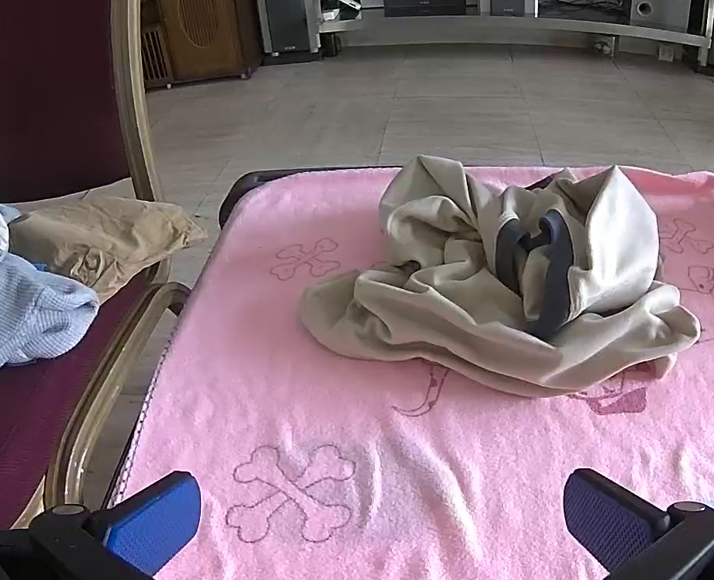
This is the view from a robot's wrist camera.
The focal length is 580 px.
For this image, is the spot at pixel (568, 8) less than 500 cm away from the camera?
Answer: Yes
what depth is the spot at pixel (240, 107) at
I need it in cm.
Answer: I'd say 199.7 cm.
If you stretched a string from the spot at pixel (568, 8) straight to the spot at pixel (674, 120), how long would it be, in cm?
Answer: Estimated: 76.7 cm.
